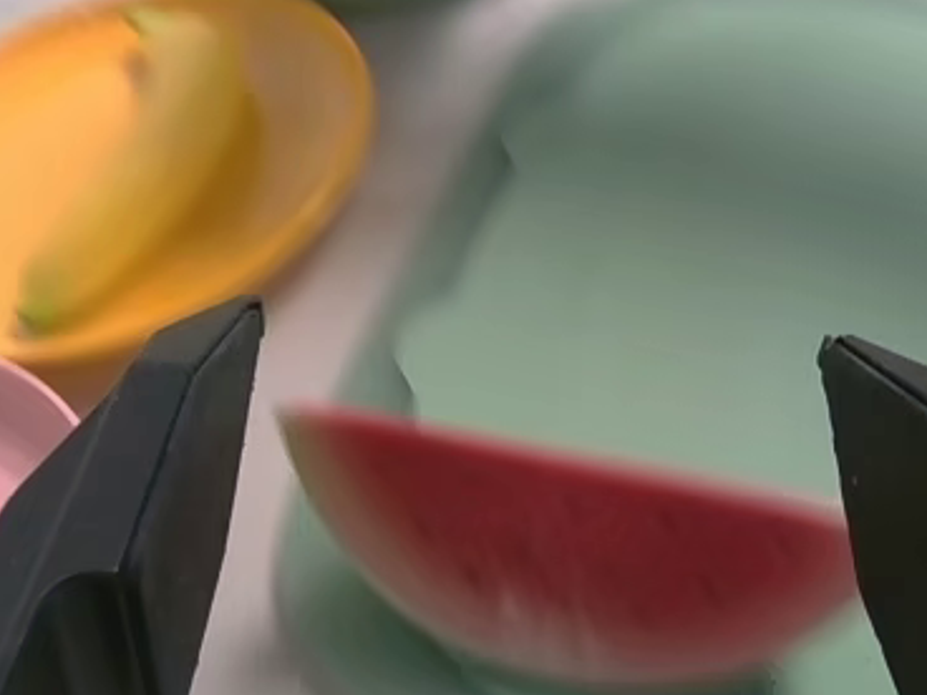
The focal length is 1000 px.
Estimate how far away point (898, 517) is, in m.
0.104
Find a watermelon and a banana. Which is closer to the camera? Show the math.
Watermelon: at (588, 572), depth ≈ 20.6 cm
Banana: at (195, 99), depth ≈ 36.4 cm
Compare the depths: 20.6 < 36.4
Answer: watermelon
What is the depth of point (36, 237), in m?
0.365
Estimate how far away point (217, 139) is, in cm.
36.7
